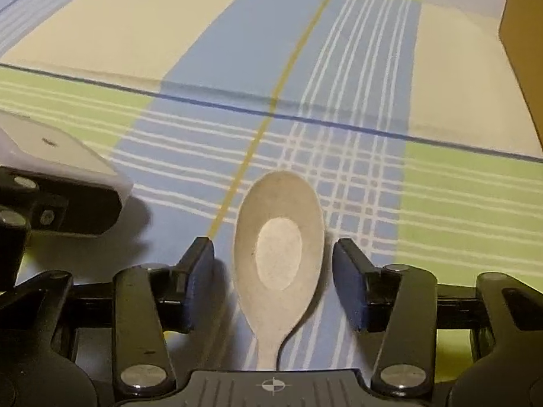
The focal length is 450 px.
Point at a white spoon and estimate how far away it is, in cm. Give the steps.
Location: (278, 233)
Endpoints: (279, 171), (279, 353)
Span in the image = 353 − 171 = 182 px
Real span ≈ 6.3 cm
Depth = focal length × real span / span in the image = 450 × 6.3 / 182 = 15.6 cm
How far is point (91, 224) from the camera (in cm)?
14.2
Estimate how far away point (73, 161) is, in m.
0.145
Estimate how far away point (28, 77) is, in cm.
27.0
